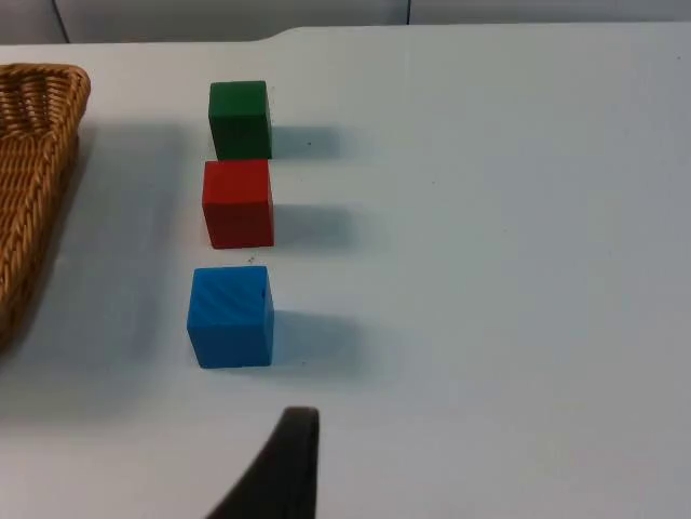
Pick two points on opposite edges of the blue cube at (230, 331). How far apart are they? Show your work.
Actual size: about 6.8 cm
Endpoints: (230, 267), (230, 368)
Size in the image = 368 - 267 = 101 px
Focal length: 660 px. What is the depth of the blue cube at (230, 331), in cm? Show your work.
Depth = focal length * actual size / size in the image = 660 * 6.8 / 101 = 44.4 cm
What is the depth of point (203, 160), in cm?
60.2
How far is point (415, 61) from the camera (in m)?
0.71
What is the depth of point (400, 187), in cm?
57.4
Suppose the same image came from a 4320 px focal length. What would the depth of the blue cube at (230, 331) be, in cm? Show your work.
Depth = focal length * actual size / size in the image = 4320 * 6.8 / 101 = 290.9 cm
